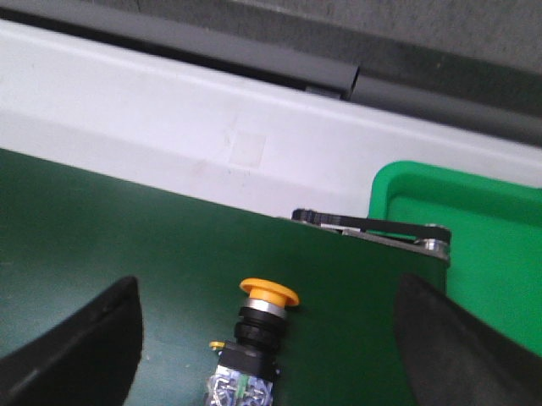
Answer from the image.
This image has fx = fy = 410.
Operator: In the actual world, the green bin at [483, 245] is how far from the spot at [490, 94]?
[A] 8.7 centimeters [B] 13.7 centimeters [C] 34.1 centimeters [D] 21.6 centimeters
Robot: B
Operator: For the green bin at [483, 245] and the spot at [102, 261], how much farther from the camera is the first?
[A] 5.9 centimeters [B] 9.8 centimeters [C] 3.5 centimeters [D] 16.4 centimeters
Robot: B
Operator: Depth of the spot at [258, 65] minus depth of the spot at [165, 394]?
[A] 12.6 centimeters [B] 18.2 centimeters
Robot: B
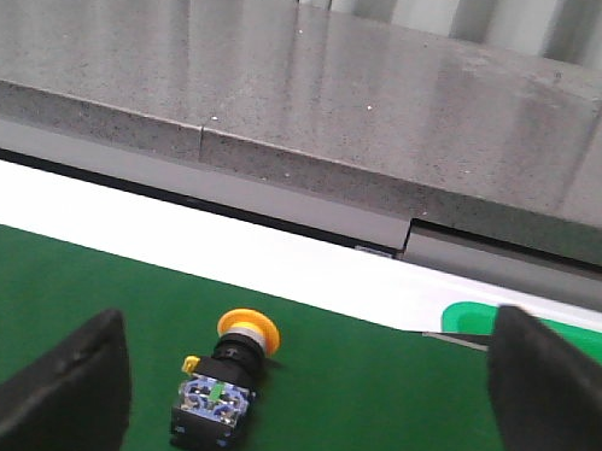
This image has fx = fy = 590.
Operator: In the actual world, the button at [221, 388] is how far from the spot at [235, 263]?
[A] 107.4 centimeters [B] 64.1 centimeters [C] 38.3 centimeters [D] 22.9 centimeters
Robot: D
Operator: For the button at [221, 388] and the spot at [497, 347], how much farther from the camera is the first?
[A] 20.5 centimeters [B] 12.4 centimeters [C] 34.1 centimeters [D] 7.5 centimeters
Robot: A
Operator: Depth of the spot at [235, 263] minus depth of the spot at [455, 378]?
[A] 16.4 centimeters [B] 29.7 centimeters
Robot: A
